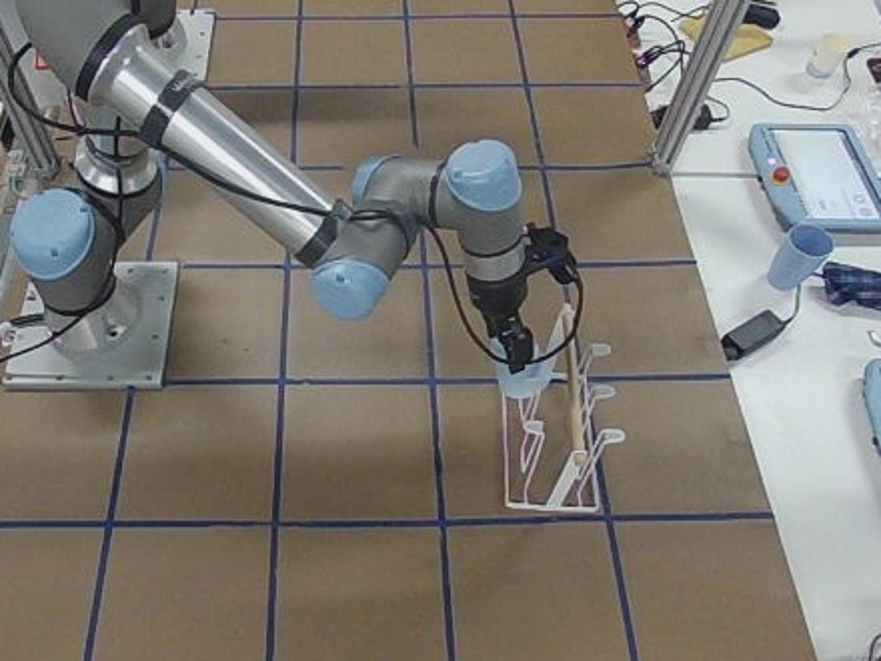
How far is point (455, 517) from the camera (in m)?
1.06
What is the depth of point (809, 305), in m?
1.35
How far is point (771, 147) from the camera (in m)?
1.50
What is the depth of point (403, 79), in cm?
155.1
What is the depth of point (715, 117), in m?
1.59
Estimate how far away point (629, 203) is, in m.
1.36
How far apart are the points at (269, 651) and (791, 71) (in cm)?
170.4
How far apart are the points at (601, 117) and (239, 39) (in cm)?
79.6
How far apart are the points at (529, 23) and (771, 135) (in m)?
0.57
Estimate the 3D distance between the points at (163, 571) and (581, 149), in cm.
110.5
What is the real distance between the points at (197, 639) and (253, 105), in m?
1.07
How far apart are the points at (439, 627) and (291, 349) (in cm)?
50.2
